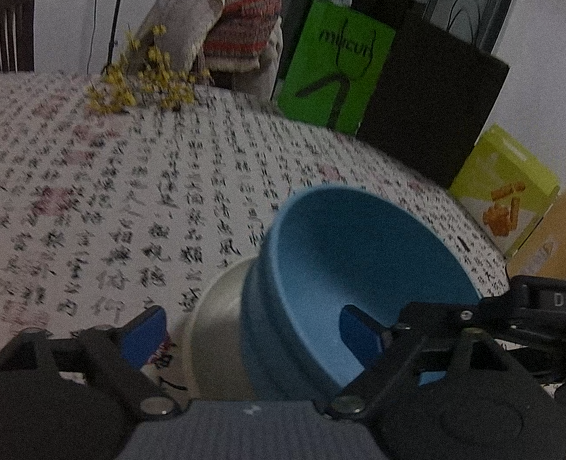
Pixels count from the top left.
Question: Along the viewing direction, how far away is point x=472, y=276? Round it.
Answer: 0.46m

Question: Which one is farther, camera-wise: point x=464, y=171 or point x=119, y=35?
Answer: point x=119, y=35

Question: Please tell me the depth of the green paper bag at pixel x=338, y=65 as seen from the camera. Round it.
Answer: 0.63m

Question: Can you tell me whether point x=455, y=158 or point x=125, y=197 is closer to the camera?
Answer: point x=125, y=197

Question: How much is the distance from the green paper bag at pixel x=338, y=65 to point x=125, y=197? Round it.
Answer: 0.52m

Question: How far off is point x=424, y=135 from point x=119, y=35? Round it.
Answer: 1.68m

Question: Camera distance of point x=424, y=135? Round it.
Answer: 0.68m

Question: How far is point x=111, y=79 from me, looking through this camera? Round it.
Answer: 0.45m

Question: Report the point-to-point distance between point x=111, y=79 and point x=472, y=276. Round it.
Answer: 0.67m

